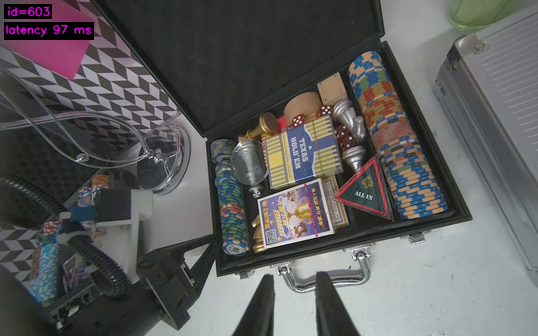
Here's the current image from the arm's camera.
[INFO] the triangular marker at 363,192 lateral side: right
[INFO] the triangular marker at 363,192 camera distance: 0.191 metres
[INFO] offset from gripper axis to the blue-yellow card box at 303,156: 0.027 metres right / 0.009 metres up
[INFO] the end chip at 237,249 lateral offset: 0.052 metres left
